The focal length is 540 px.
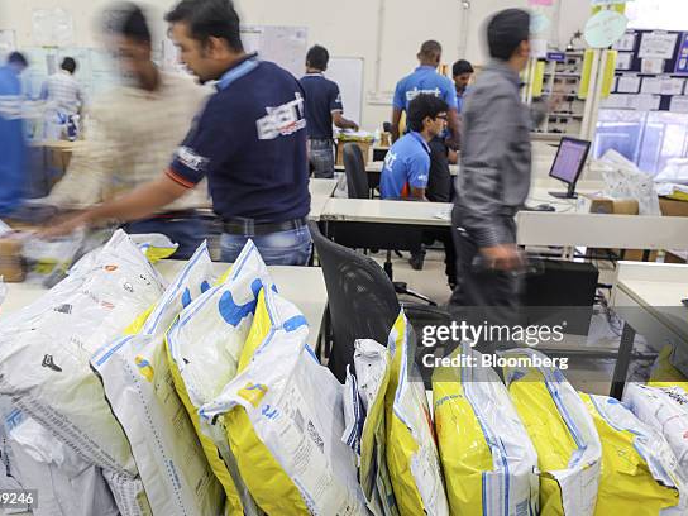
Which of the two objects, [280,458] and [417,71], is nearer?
[280,458]

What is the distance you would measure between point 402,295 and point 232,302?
2.52 m

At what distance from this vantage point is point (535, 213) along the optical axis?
273 cm

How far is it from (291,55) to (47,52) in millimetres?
3177

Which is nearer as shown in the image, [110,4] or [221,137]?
[221,137]

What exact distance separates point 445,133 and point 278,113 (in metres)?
3.02

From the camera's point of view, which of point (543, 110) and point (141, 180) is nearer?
point (141, 180)

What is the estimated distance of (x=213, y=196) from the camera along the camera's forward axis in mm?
1670

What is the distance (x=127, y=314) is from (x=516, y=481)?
0.62 metres

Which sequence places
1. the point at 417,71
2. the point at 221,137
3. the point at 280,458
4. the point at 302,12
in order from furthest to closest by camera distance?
1. the point at 302,12
2. the point at 417,71
3. the point at 221,137
4. the point at 280,458

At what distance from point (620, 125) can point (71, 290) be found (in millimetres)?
7642

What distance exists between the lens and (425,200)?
3309 mm

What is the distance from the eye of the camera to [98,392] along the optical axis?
66cm

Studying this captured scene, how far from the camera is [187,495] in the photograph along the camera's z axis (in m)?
0.69

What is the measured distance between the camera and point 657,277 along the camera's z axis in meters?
1.87

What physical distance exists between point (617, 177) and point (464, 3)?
416cm

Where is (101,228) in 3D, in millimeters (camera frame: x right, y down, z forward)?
(-700, -86, 1545)

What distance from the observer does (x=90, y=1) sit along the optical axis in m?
6.79

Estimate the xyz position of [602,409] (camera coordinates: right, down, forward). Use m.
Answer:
(0.38, 0.22, 0.80)

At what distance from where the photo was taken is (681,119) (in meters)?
6.94

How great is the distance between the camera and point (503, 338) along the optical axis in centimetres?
170

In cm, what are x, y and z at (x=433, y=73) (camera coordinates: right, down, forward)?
(71, -146, 427)

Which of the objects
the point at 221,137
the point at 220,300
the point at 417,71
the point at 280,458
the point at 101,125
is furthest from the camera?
the point at 417,71
